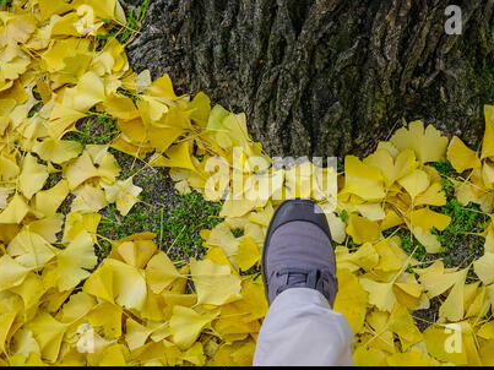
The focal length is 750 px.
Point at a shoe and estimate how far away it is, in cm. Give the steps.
Position in the image: (299, 251)
Endpoints: (294, 199), (302, 287)
Size in pixels = sqrt((302 - 294)^2 + (287 - 199)^2) = 88 px
Real size ≈ 13.1 cm
Distance from the camera = focal length * real size / size in pixels = 750 * 13.1 / 88 = 111.6 cm
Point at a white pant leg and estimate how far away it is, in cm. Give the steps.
Position in the image: (303, 332)
Endpoints: (261, 330), (352, 336)
Size in pixels = sqrt((352 - 261)^2 + (336 - 330)^2) = 91 px
Real size ≈ 11.4 cm
Distance from the camera = focal length * real size / size in pixels = 750 * 11.4 / 91 = 94.0 cm
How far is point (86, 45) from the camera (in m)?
1.23
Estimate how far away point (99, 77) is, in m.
1.19
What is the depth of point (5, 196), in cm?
115.8
